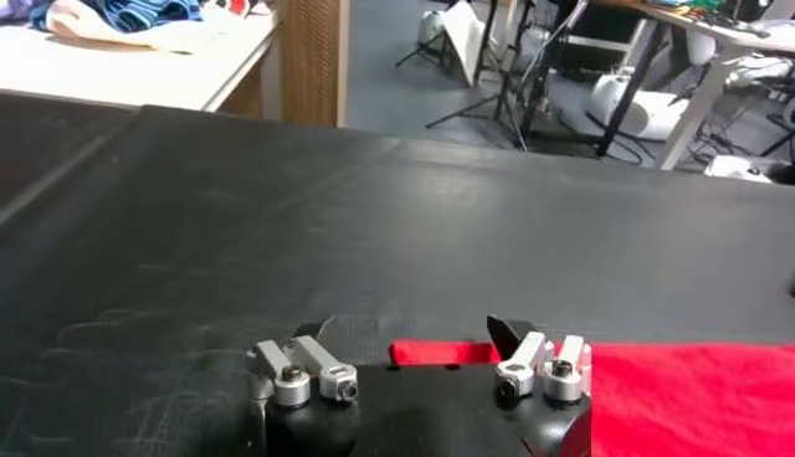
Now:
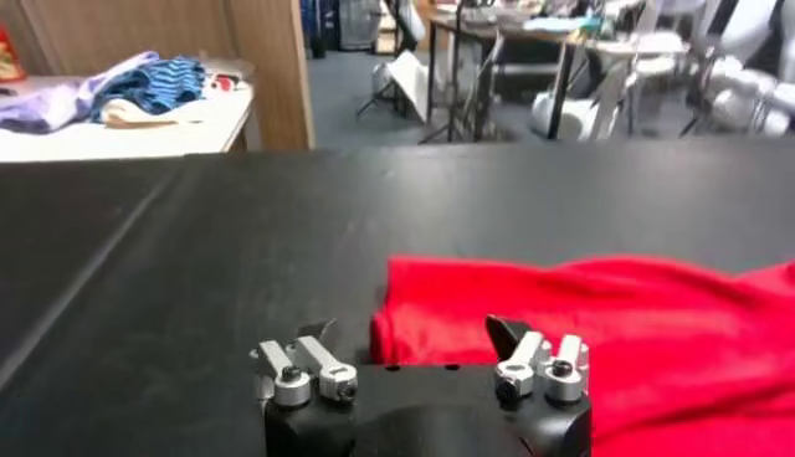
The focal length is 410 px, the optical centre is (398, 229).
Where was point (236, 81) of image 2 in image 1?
[254, 2]
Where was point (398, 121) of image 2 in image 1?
[441, 79]
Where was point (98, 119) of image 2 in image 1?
[41, 25]
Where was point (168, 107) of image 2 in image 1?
[144, 23]
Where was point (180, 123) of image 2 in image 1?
[159, 51]
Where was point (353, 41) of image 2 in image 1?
out of view
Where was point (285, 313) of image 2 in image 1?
out of view
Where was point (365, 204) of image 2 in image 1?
[414, 260]
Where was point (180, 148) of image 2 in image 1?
[145, 91]
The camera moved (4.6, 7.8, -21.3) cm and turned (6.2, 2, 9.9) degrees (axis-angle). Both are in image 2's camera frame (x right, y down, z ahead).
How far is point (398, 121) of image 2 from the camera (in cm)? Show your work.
Same point in image 1: (441, 79)
Lens distortion: small
Without the rotation = (441, 79) rotated by (-6.2, -2, -9.9) degrees = (404, 124)
Shift in x = 404 − 398 = 6 px, too small to triangulate
Depth by eye ≈ 322.6 cm
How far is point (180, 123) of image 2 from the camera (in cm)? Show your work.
Same point in image 1: (159, 51)
Lens distortion: small
Without the rotation = (159, 51) rotated by (-6.2, -2, -9.9) degrees = (125, 142)
Shift in x = 125 − 180 = -55 px
Pixels from centre = 125 − 398 = -273 px
Depth = (focal length × move right − pixels from centre × move ahead) ÷ shift = (410 × 4.6 − (-273) × (-21.3)) ÷ (-55) = (1886 − 5814.9) ÷ (-55) = -3928.9 ÷ (-55) = 71.4 cm
